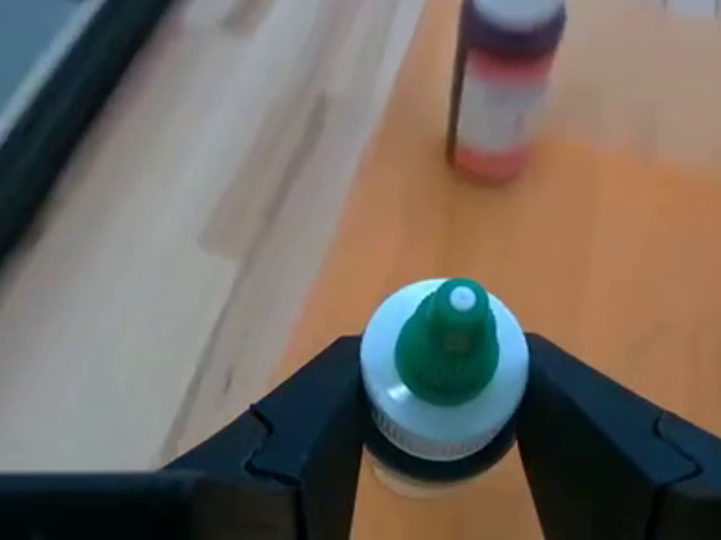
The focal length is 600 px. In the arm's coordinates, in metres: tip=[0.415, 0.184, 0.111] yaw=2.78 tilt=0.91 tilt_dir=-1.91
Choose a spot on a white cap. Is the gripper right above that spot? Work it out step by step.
White cap: pixel (440, 415)
Going straight down, the gripper lands at: (443, 366)
Gap right in the picture ≈ -0.001 m
Gap up in the picture ≈ -0.014 m
Picture right, in the arm's axes = (cos(yaw), sin(yaw)) = (cos(2.78), sin(2.78)) = (-0.935, 0.354)
Picture up, in the arm's axes = (-sin(yaw), cos(yaw)) = (-0.354, -0.935)
Move = gap right · picture right + gap up · picture up = -0.001 · (-0.935, 0.354) + (-0.014) · (-0.354, -0.935) = (0.006, 0.013) m
Target = tip + move = (0.415, 0.184) + (0.006, 0.013) = (0.421, 0.197) m
Length of the move = √(0.006² + 0.013²) = 0.014 m
Lined up (within 0.02 m)? 0.014 < 0.02, so yes
